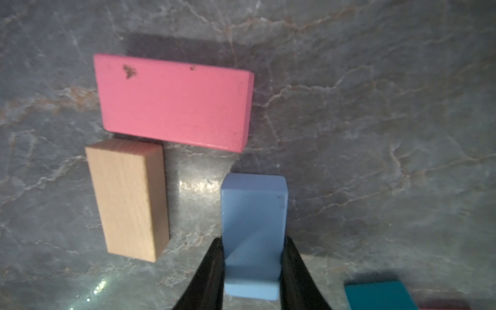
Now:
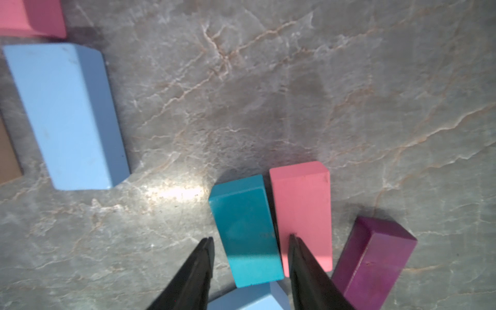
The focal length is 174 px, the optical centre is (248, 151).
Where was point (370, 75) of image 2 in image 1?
out of view
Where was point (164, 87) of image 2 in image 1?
[330, 193]
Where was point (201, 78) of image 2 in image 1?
[373, 190]
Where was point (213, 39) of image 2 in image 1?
[401, 158]
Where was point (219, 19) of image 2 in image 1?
[414, 141]
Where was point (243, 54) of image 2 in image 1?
[430, 175]
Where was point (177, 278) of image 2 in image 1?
on the gripper
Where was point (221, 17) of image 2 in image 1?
[418, 139]
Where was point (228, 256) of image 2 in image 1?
moved
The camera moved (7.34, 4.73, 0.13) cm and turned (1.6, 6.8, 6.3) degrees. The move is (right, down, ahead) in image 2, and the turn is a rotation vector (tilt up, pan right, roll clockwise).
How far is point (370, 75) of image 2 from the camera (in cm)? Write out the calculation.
In image 1: out of view, so can't triangulate
Estimated depth ≈ 8.7 cm
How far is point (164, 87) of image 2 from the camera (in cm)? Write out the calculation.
In image 1: (330, 193)
Lens distortion: small
Without the rotation = (330, 193) rotated by (-1.6, -6.8, -6.3) degrees = (311, 188)
Parallax in x = 311 − 164 = 147 px
Pixels from centre = 311 − 248 = 63 px
Depth = (focal length × move right − pixels from centre × move ahead) / parallax = (174 × 7.34 − 63 × 0.13) / 147 = (1277.16 − 8.19) / 147 = 1268.97 / 147 = 8.6 cm
